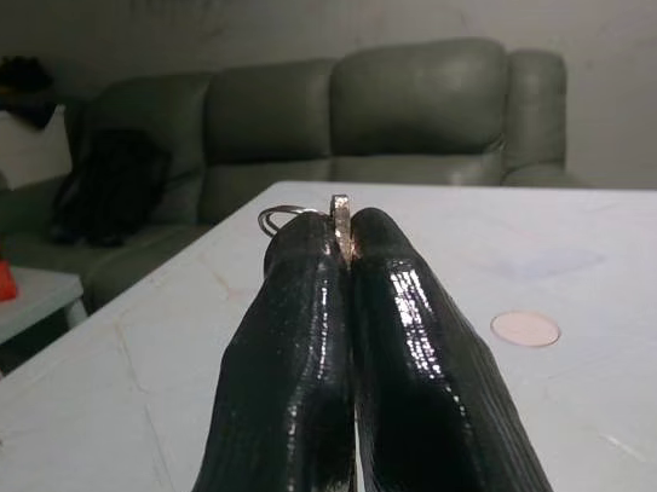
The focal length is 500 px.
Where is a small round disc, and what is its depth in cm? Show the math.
Location: (525, 330)
Endpoints: (491, 329), (558, 329)
Size in the image = 558 - 491 = 67 px
True size ≈ 4.9 cm
Depth = focal length * true size / size in the image = 500 * 4.9 / 67 = 36.6 cm
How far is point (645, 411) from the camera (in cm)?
29.1
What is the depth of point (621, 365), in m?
0.33
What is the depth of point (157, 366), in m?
0.38
